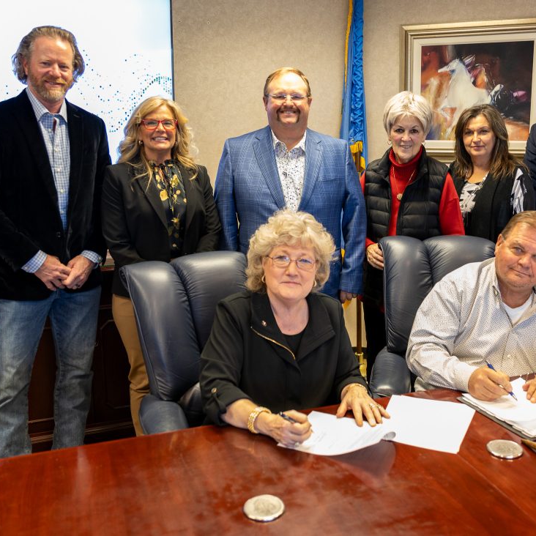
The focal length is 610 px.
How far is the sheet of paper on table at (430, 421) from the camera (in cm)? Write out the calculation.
Edge pixels: (386, 410), (470, 425)
Actual span ≈ 20.2 cm
Span in the image = sqrt((470 - 386)^2 + (425 - 410)^2) = 85 px
Distance from the camera = focal length * actual span / span in the image = 610 * 20.2 / 85 = 145.0 cm
